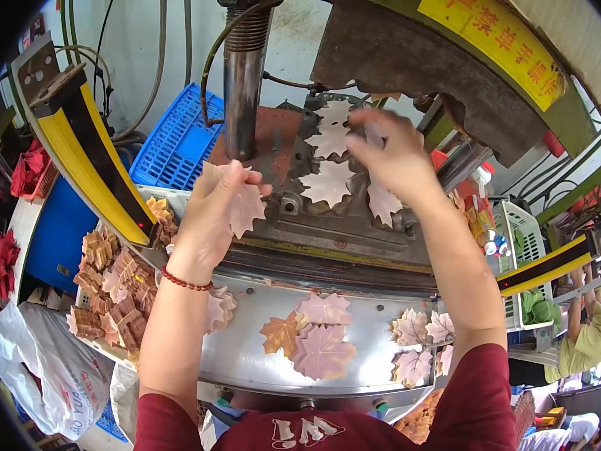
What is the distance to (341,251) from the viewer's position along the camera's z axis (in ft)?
1.124

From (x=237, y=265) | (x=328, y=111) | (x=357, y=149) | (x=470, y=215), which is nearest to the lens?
(x=357, y=149)

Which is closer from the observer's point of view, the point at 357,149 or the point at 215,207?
the point at 215,207

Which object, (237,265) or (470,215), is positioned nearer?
(237,265)

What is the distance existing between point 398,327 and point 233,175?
1.307 feet

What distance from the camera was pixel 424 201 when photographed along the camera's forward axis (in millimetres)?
202

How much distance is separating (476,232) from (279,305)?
48.7 cm

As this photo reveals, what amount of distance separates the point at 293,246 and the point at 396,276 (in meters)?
0.201

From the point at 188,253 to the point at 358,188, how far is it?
8.55 inches

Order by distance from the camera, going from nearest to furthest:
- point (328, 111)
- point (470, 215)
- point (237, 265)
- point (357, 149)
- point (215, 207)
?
point (215, 207) < point (357, 149) < point (237, 265) < point (328, 111) < point (470, 215)

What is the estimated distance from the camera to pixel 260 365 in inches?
13.23

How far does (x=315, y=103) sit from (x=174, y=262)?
1.206ft

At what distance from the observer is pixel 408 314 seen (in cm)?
40.8

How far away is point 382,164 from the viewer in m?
0.225

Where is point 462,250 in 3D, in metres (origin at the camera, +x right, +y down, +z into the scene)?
(0.169, 0.025, 0.198)

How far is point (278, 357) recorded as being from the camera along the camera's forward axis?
1.139 ft

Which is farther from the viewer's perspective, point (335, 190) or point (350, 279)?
point (350, 279)

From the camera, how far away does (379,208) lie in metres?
0.309

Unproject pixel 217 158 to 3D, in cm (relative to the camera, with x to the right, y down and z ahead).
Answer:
(-14.4, -11.5, 37.2)

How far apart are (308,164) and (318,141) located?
0.195 feet

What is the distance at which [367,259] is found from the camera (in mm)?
356

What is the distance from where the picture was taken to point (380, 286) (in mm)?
390

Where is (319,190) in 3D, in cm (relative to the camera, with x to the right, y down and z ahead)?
(2.5, -4.6, 30.2)
